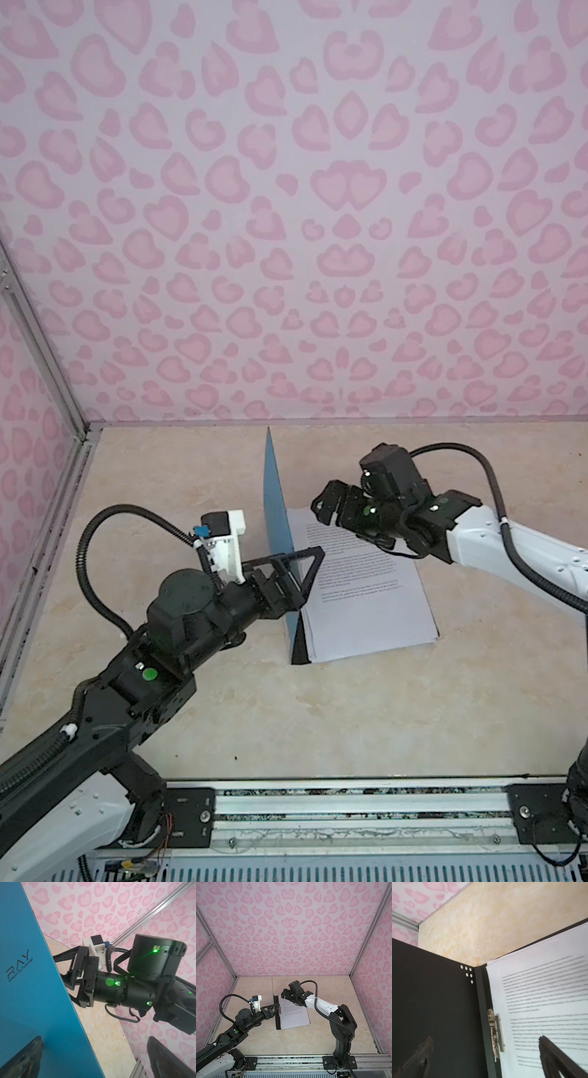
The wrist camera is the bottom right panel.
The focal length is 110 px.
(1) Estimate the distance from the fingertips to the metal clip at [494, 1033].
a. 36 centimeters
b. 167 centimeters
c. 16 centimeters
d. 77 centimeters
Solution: c.
